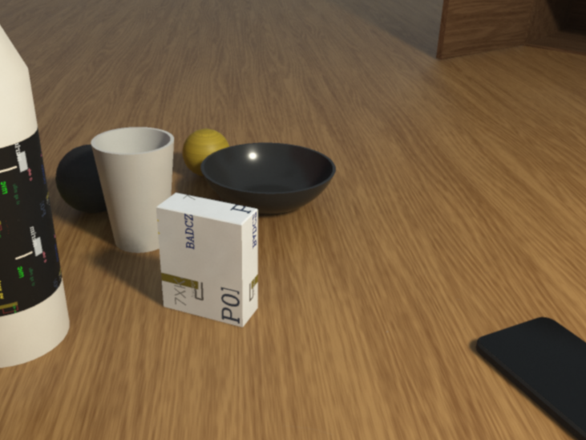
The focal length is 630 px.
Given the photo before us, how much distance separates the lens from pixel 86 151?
59.1 cm

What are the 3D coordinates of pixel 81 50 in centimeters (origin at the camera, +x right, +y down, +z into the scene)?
(-42.2, -33.7, 125.7)

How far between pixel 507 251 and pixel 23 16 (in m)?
1.43

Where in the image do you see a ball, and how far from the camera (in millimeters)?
(201, 148), 678 millimeters

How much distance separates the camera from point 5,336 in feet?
1.34

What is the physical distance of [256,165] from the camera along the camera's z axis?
69.6 cm

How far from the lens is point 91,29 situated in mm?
1459

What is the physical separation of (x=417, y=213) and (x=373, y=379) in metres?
0.26

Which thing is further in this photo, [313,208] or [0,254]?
[313,208]

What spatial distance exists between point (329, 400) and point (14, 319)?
20.8 centimetres

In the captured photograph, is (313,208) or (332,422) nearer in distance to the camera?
(332,422)

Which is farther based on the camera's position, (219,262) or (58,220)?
(58,220)

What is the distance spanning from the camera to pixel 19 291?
40.1 cm

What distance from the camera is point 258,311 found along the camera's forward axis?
1.579ft

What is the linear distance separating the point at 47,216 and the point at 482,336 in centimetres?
31.0

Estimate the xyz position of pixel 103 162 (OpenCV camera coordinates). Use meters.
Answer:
(-0.155, -0.047, 0.514)

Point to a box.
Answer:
(208,258)

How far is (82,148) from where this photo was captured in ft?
1.96

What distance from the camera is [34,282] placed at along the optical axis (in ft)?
1.33

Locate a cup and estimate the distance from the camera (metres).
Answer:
[135,182], 0.518 metres

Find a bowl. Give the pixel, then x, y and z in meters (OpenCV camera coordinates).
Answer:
[268, 175], at (-0.027, -0.049, 0.695)
